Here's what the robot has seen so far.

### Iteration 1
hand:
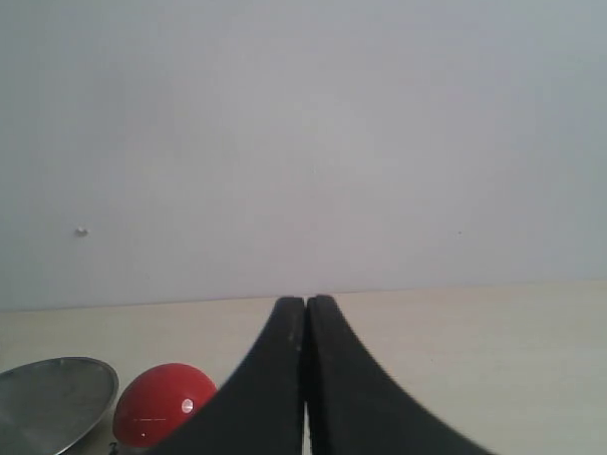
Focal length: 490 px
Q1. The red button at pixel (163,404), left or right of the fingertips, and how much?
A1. 11.3 centimeters to the left


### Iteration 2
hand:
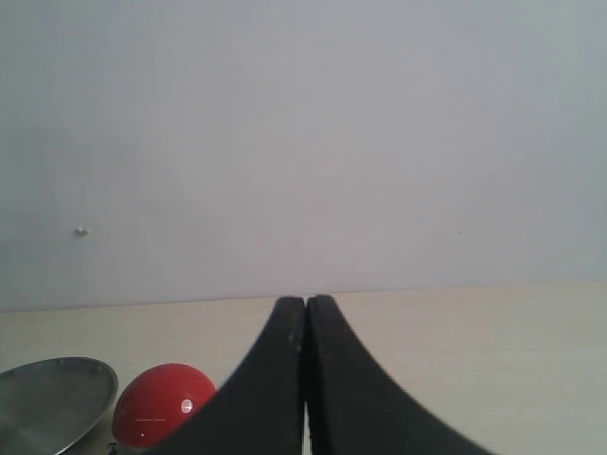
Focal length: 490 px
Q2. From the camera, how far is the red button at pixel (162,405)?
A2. 41.2 centimeters

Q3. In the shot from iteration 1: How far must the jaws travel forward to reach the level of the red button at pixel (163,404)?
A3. 22.7 centimeters

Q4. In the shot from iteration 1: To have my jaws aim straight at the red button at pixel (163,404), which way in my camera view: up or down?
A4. Down

